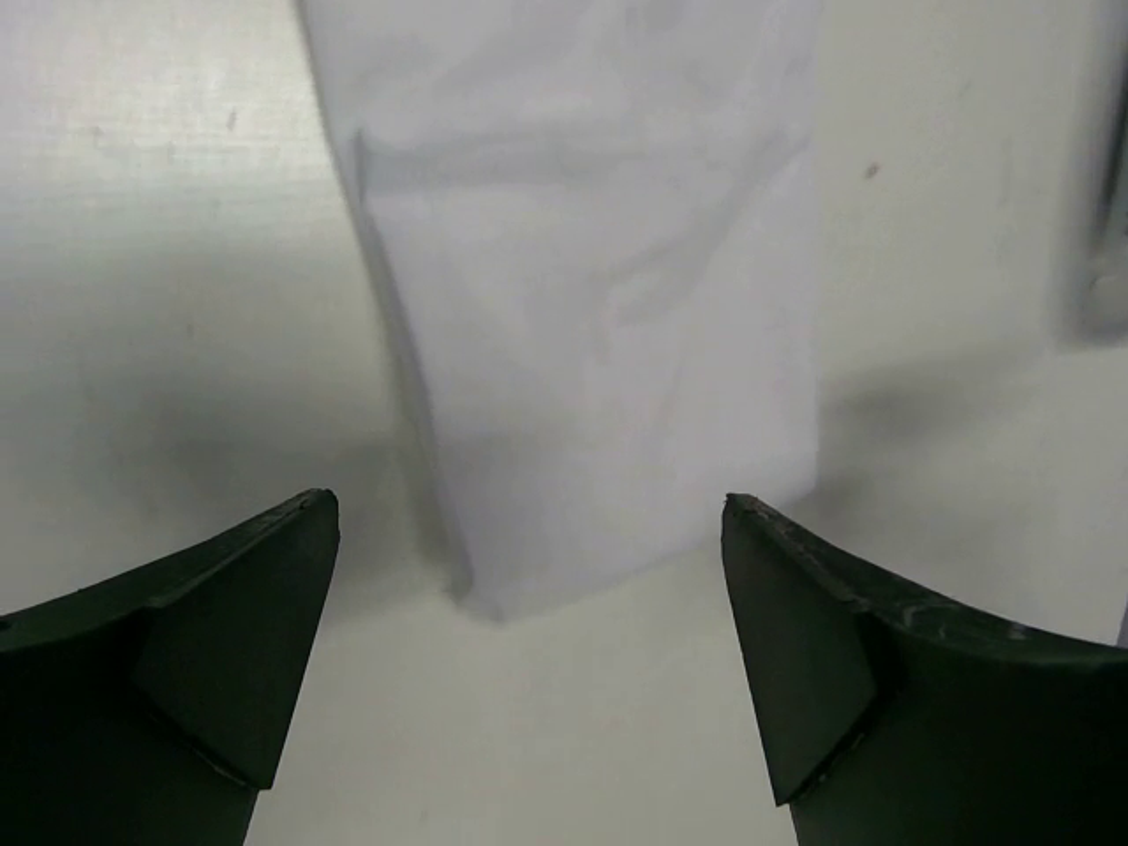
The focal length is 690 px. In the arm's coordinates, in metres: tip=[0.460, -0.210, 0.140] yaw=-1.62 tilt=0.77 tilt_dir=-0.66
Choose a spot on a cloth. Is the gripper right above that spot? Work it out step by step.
Cloth: pixel (577, 175)
Going straight down, the gripper lands at: (373, 393)
Gap right in the image ~ 0.085 m
Gap up in the image ~ 0.079 m
Image right, in the arm's axes = (cos(yaw), sin(yaw)) = (cos(-1.62), sin(-1.62)) = (-0.049, -0.999)
Image up, in the arm's axes = (-sin(yaw), cos(yaw)) = (0.999, -0.049)
Move = gap right * image right + gap up * image up = 0.085 * (-0.049, -0.999) + 0.079 * (0.999, -0.049) = (0.075, -0.089) m
New position = tip + move = (0.460, -0.210) + (0.075, -0.089) = (0.535, -0.299) m
Distance to move = sqrt(0.075**2 + (-0.089)**2) = 0.116 m
Lined up (within 0.02 m)? 0.116 >= 0.02, so no
